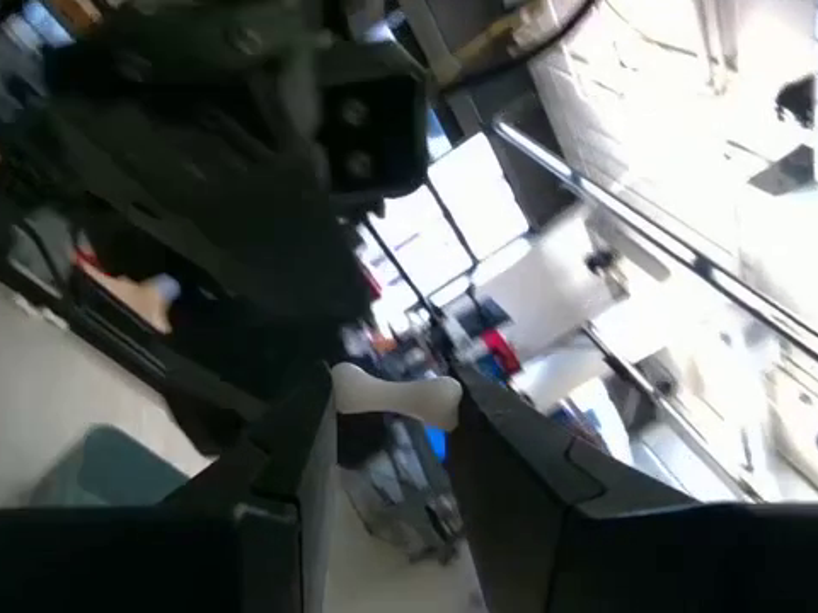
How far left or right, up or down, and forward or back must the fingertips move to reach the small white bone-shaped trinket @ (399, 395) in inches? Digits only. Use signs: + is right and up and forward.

(-0.1, 0.2, -0.3)

